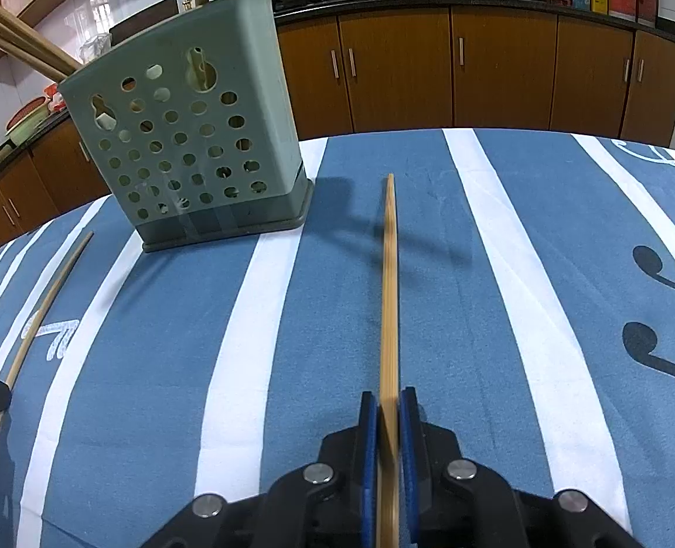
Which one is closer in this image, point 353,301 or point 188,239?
point 353,301

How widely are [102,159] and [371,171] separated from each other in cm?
19.4

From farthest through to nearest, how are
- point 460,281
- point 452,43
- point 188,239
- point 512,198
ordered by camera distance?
point 452,43
point 188,239
point 512,198
point 460,281

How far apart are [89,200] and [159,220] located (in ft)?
5.54

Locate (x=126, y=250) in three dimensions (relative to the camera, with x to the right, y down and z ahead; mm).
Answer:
(-175, -23, 260)

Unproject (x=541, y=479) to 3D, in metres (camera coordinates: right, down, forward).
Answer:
(0.068, 0.069, 0.093)

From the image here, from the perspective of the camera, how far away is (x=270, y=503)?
0.06 m

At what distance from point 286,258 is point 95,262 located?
0.19 metres

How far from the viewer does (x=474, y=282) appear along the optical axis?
16.6 centimetres

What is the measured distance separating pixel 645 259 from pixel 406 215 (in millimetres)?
152

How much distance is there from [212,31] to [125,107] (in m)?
0.07

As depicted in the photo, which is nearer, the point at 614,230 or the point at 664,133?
the point at 614,230

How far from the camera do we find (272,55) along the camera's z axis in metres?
0.17

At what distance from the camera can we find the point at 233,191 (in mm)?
213

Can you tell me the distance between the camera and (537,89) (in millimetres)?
1123

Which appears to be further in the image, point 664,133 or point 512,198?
point 664,133

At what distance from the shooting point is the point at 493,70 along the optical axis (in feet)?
3.61

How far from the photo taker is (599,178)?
8.79 inches

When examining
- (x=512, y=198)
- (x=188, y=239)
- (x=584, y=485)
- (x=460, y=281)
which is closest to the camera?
(x=584, y=485)

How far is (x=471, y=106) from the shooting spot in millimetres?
1216

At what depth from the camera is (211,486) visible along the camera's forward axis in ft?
0.38

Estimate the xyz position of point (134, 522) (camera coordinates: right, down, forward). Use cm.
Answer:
(-9.1, 9.8, 10.6)

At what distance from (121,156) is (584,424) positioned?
0.28m
